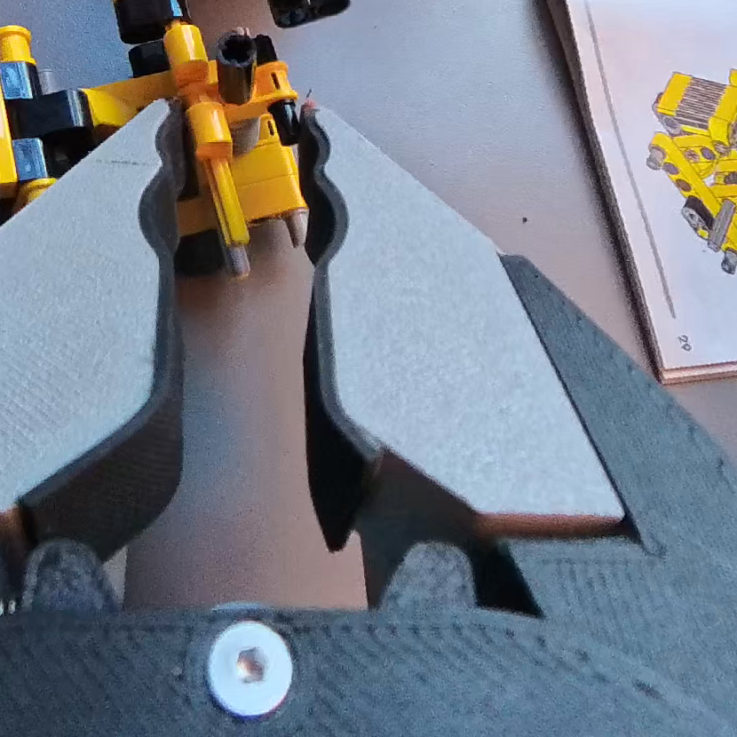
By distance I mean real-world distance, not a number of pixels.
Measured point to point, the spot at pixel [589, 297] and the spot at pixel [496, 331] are eleven centimetres apart.
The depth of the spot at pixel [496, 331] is nine centimetres.
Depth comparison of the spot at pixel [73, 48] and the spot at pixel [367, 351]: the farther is the spot at pixel [73, 48].
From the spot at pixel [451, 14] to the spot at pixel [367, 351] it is fourteen centimetres.
